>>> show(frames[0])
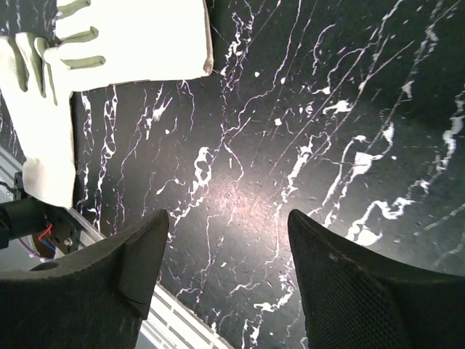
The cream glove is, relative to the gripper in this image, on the left.
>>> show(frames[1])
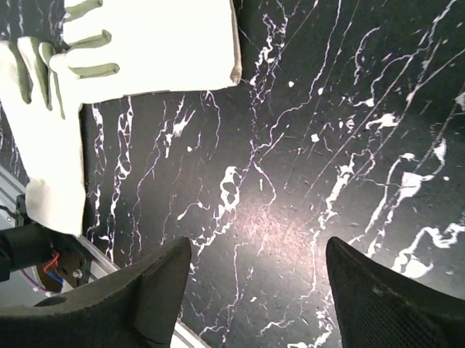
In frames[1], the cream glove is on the left.
